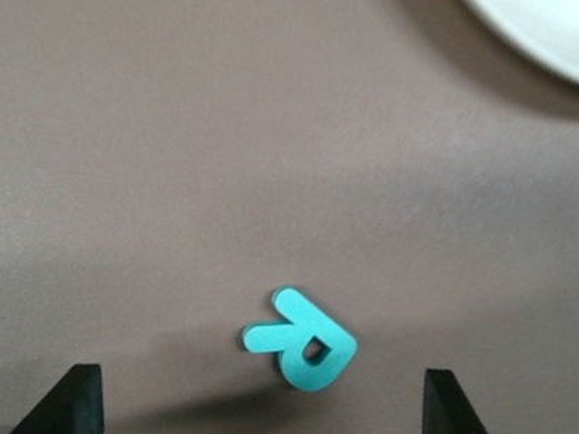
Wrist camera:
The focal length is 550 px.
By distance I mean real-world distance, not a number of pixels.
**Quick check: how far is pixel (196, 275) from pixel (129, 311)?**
1.0 in.

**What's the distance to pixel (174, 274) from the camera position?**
7.5 in.

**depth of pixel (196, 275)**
7.6 in.

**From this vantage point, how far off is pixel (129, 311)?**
7.4 in.

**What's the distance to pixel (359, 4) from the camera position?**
8.0 in.

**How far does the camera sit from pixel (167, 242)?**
7.5 in.

